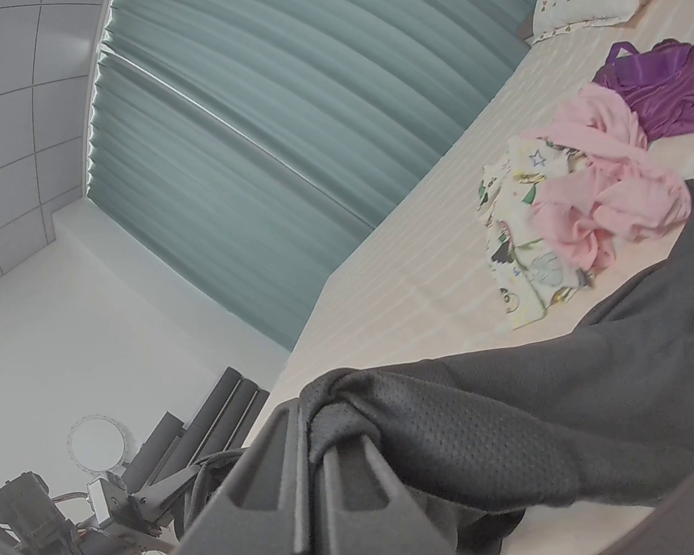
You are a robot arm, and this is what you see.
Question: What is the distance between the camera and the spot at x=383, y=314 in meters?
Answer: I'd say 0.71 metres.

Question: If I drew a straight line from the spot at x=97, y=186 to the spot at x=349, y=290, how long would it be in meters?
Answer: Looks like 2.83 metres.

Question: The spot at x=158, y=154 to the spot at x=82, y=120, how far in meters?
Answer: The distance is about 0.95 metres.

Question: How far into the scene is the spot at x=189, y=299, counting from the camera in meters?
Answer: The depth is 2.43 metres.

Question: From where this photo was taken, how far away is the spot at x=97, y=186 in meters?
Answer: 2.08 metres from the camera.

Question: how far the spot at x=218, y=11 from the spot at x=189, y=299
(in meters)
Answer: That's roughly 2.34 metres.

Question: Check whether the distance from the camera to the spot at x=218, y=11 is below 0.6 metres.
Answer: No.

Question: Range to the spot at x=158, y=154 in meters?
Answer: Depth: 1.77 metres.

